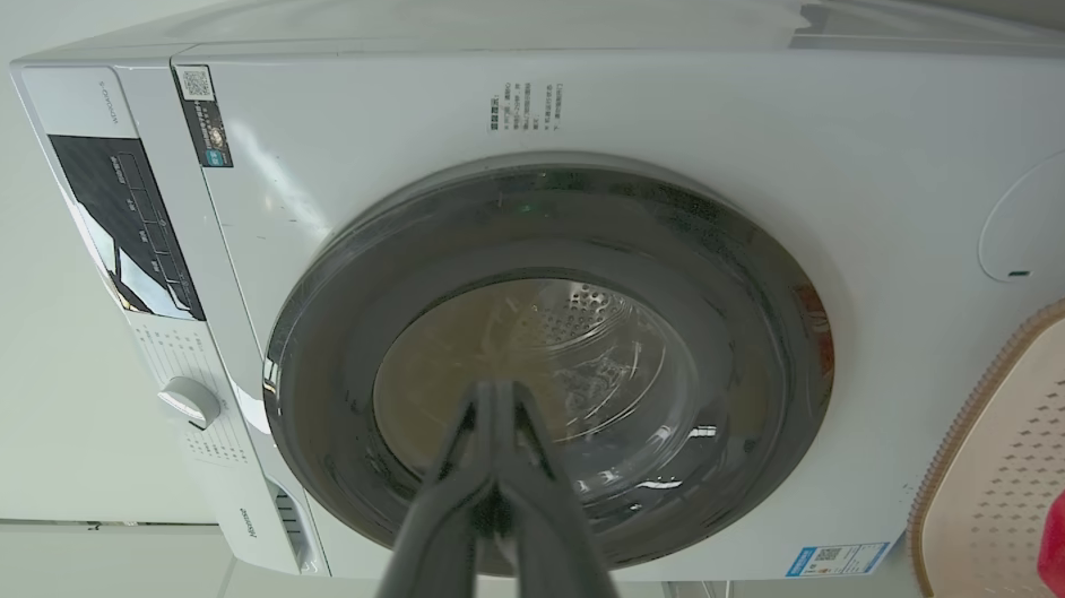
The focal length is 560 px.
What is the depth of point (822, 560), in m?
0.675
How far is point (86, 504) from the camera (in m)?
1.464
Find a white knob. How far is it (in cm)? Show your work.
Pixel: (188, 396)
Edge pixels: (169, 382), (214, 420)
Apparent size = sqrt((214 - 169)^2 + (420 - 382)^2) = 59 px
Physical size ≈ 5.3 cm
Distance = focal length * physical size / apparent size = 560 * 5.3 / 59 = 50.3 cm
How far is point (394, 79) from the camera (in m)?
0.353
